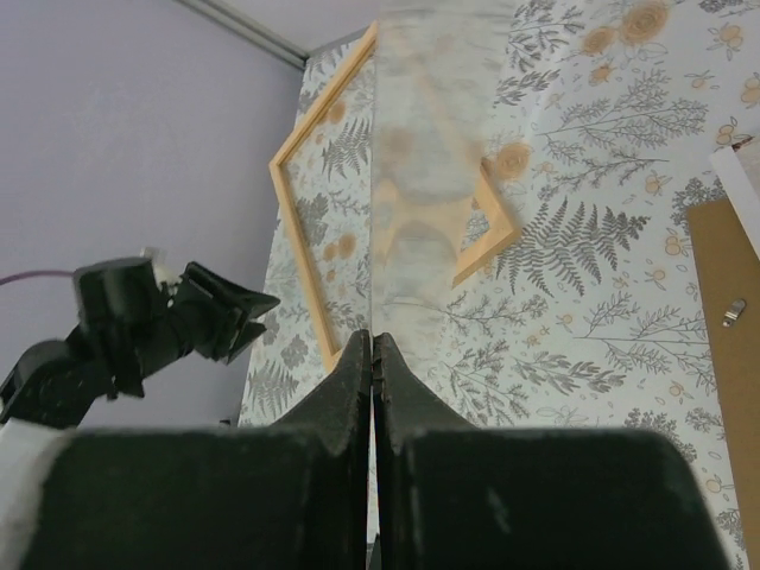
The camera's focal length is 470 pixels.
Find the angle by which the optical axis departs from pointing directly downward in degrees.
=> 46
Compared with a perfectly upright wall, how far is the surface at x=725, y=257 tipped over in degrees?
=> 87
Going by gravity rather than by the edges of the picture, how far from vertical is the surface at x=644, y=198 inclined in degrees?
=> 90
